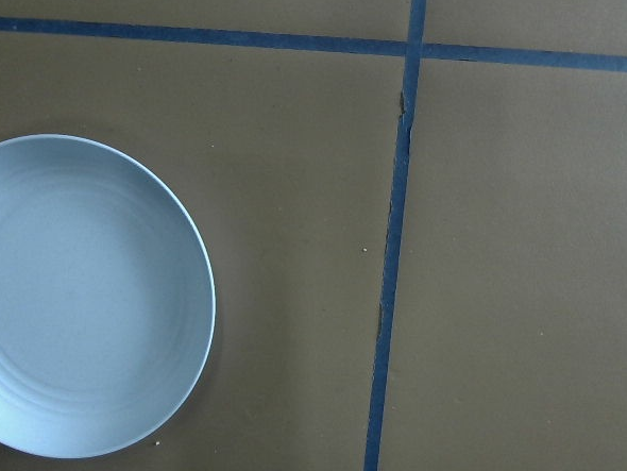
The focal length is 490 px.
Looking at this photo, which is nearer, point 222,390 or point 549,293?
point 549,293

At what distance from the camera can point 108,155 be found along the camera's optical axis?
1.115 ft

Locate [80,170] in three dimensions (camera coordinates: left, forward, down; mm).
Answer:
(165, 347, -46)

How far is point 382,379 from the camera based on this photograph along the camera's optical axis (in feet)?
1.181

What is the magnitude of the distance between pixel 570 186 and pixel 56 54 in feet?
1.238

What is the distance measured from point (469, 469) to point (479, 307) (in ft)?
0.398

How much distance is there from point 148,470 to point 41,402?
3.73 inches

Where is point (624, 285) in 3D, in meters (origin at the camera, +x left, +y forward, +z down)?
(-0.218, 0.343, 0.035)

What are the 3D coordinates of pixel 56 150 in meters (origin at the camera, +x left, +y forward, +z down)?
(0.178, 0.340, -0.059)

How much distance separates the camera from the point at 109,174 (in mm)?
346

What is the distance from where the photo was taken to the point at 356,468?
1.205 feet

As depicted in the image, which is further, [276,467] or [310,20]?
[276,467]

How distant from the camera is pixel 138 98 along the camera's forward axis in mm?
354

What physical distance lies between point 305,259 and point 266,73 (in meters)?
0.135

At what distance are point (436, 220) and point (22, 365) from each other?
32.3 cm

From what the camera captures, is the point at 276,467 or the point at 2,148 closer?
the point at 2,148

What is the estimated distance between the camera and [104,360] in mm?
366

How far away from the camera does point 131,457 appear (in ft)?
1.242

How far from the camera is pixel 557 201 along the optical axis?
34.1 cm

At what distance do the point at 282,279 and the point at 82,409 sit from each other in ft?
0.583

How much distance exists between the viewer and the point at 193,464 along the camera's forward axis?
0.376 meters
